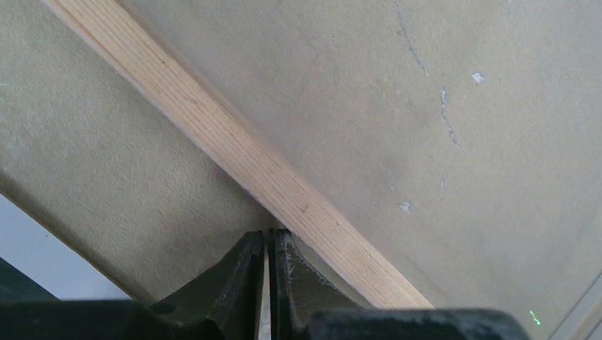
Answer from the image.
Depth comparison between point (x=542, y=132) and point (x=233, y=290): which is farther? -> I'd go with point (x=542, y=132).
Is the distance from the camera to point (x=413, y=92) smaller than the distance from the camera to point (x=39, y=8)? Return a boolean. -> False
Distance of point (x=542, y=132) relative to point (x=549, y=64) in cm? -> My estimate is 3.5 cm.
distance from camera to point (x=361, y=214) in cm? -> The camera is 16.6 cm from point (x=361, y=214).
Is the gap between the camera and point (x=549, y=64) smaller than 10 cm? Return a boolean. -> False
Compute the depth of point (x=290, y=31) in camera coordinates. In cm, please. -> The camera is 14.0 cm from point (x=290, y=31).
